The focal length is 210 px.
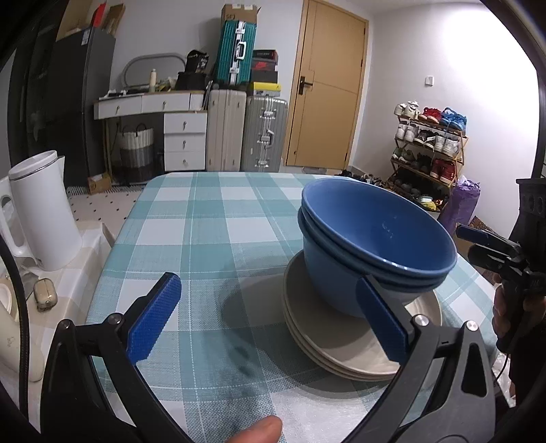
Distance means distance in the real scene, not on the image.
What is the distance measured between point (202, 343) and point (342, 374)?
0.494ft

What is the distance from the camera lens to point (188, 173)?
654 millimetres

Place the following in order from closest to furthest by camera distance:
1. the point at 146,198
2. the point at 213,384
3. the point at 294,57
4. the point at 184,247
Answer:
the point at 213,384 → the point at 184,247 → the point at 146,198 → the point at 294,57

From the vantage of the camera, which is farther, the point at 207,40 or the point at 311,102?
the point at 311,102

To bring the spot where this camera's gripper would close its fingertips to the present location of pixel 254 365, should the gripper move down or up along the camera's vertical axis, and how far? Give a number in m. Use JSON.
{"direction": "down", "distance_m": 0.126}

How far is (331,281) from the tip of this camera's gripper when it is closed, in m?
0.075

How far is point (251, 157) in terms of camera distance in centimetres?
202.9

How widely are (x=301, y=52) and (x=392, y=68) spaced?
1.357m

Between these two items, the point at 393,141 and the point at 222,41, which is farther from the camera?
the point at 393,141

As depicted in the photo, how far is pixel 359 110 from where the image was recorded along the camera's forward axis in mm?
2826

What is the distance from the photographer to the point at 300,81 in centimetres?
237.5

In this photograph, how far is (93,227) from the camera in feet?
1.544

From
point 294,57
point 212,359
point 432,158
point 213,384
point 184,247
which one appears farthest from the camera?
point 294,57

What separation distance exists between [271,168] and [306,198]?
6.487ft

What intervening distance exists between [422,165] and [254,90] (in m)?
1.896

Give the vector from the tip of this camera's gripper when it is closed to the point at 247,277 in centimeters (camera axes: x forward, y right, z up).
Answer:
(16.6, -2.7, -6.0)

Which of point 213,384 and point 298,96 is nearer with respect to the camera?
point 213,384

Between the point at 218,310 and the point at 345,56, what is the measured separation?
347.1 centimetres

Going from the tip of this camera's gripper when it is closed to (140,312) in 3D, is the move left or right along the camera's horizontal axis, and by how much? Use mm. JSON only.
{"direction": "left", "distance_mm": 51}

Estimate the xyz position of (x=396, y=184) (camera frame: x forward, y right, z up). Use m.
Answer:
(1.982, 1.441, 0.320)

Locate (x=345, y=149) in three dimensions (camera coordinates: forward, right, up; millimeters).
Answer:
(3006, 1238, 1004)

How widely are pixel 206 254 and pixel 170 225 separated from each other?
0.117 metres

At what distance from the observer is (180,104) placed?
160.1 cm

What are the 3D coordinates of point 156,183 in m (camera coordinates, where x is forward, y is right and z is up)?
(0.558, -0.328, 0.088)

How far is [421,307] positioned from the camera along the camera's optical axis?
0.219 metres

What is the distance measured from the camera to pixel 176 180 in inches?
23.28

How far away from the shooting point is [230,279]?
11.38 inches
